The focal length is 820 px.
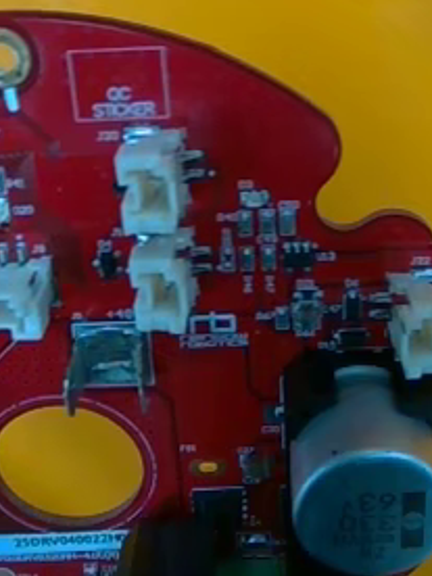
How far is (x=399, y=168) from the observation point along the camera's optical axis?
0.545 feet

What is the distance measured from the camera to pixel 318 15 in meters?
0.153

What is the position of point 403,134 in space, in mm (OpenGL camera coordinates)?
(38, 31, -163)

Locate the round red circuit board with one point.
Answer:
(90,224)

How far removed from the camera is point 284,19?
0.155 meters

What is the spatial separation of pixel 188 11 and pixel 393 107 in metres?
0.045

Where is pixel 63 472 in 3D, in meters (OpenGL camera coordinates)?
(-0.038, -0.045, -0.215)

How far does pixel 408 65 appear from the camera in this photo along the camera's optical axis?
6.13 inches

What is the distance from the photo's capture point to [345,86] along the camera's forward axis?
0.159m

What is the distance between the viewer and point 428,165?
165 millimetres

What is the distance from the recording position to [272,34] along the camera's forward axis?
0.156m

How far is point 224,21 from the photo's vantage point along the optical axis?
15.6 centimetres
